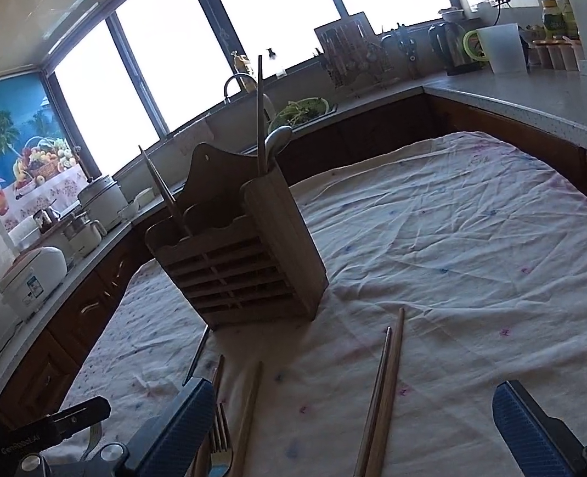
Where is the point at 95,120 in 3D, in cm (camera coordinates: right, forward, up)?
(-148.9, 208.3, 90.2)

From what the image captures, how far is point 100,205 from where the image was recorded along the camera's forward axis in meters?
1.714

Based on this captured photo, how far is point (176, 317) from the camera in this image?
18.19 inches

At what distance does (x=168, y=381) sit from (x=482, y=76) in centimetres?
112.1

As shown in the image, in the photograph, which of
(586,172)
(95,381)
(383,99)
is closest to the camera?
(586,172)

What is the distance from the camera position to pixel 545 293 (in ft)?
0.641

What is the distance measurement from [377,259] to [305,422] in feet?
0.609

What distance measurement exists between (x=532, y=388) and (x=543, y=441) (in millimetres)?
120

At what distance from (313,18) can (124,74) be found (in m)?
1.283

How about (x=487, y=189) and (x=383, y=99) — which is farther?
(x=383, y=99)

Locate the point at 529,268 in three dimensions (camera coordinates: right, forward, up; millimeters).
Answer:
(189, 226, -19)

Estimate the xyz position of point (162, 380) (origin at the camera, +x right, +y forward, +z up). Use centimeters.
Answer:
(-15.5, 34.1, -15.3)

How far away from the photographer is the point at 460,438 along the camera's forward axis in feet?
0.482

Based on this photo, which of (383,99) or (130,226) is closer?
(383,99)

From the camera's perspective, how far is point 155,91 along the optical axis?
6.534 feet

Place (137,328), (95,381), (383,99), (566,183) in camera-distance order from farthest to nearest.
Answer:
(383,99), (137,328), (95,381), (566,183)

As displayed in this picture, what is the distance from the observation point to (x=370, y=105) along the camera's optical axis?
1.185m

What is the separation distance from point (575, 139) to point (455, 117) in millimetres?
613

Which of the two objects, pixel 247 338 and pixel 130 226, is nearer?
pixel 247 338

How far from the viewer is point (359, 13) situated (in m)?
1.447

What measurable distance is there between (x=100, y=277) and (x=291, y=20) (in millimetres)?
1663

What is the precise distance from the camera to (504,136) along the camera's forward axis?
565 mm

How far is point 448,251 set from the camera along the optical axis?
29.9cm
